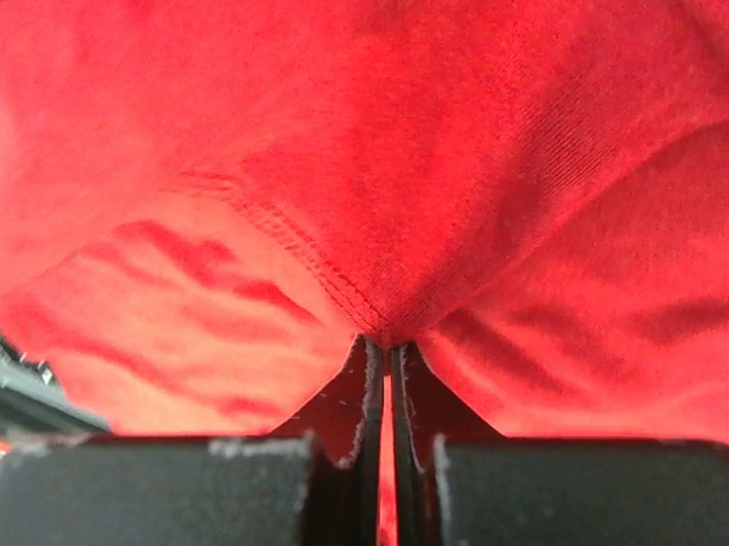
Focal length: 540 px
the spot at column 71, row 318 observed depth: 9.3 inches
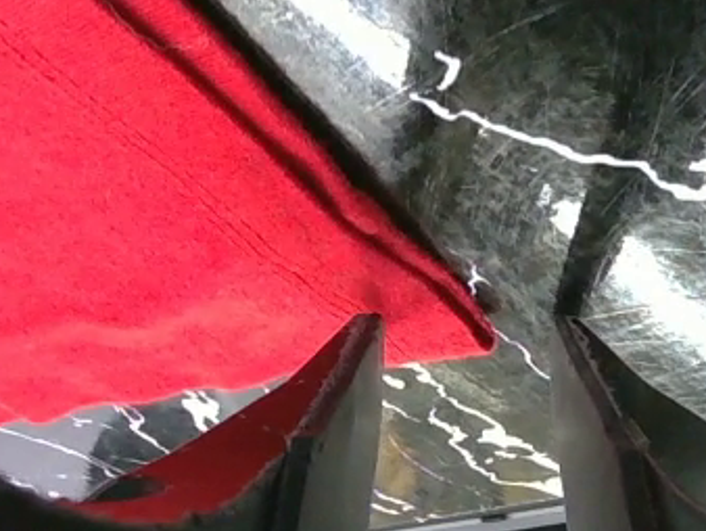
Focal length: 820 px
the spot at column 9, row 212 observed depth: 6.5 inches
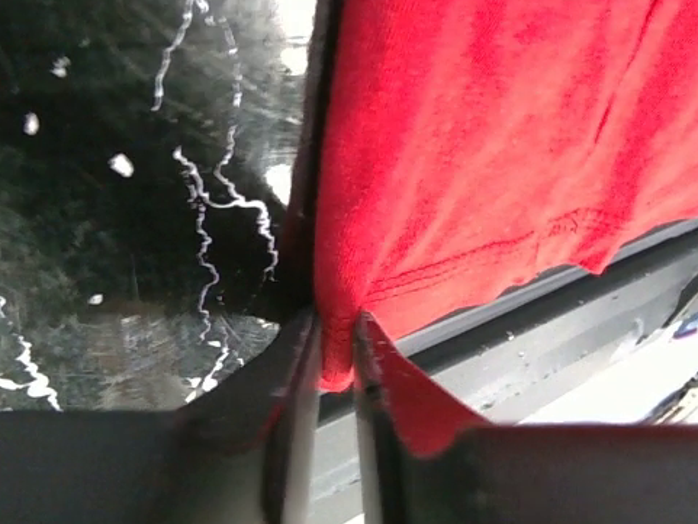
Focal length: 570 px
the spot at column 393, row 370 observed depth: 3.9 inches
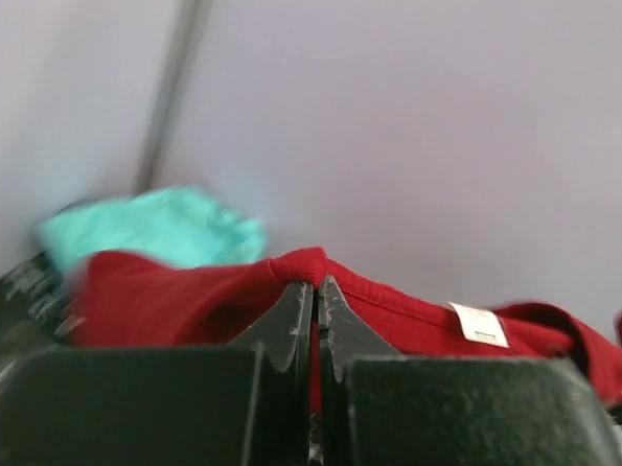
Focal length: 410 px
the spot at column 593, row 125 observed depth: 24.1 inches
